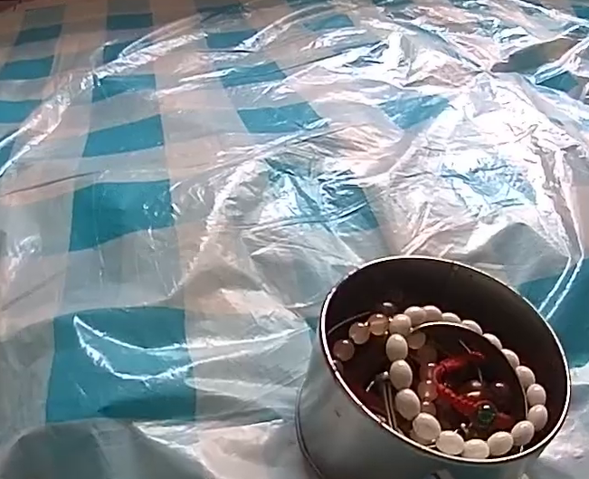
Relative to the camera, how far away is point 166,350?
0.687 feet

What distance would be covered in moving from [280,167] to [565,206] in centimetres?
17.4

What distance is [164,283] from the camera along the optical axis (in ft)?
0.78

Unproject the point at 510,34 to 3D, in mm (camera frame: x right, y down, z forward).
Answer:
(271, -254, 616)

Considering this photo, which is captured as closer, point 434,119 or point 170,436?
point 170,436

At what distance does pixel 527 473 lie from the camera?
0.20m

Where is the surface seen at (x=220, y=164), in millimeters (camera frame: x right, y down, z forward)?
(-43, -45, 326)

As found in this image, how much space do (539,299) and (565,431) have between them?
7.2 centimetres

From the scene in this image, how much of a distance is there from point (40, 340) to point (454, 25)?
604 millimetres

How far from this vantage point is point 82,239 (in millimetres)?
268

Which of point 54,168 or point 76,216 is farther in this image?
point 54,168

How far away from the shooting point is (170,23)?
24.07 inches

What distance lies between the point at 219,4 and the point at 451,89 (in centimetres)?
35.2

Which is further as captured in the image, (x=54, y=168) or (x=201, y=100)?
(x=201, y=100)

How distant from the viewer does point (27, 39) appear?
1.936 feet

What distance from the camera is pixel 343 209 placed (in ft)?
1.01

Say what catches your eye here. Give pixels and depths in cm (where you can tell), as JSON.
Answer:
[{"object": "round metal tin", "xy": [374, 456], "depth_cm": 16.3}, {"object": "blue-and-white checked plastic sheet", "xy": [93, 228], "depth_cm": 27.4}, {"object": "white bead bracelet", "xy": [419, 356]}]

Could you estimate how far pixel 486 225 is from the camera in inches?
11.90
